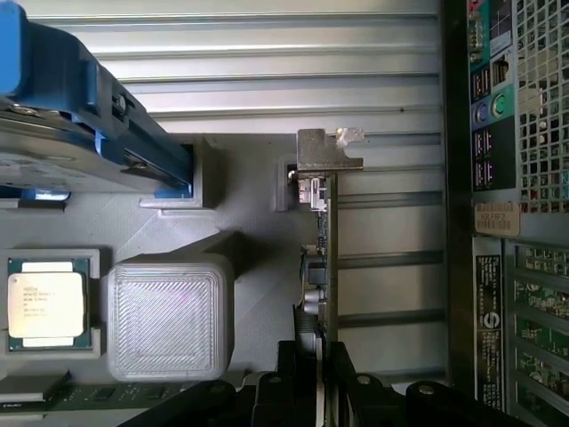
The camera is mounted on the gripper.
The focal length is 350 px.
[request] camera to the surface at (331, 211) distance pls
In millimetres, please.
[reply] 130 mm.
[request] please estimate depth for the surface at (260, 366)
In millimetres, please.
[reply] I'd say 223 mm.
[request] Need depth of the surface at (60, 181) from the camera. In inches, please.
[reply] It's roughly 6.5 in from the lens.
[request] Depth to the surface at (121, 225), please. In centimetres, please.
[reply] Around 21.9 cm.
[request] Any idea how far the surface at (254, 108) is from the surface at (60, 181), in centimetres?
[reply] They're about 12.1 cm apart.
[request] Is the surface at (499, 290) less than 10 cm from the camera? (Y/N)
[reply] N
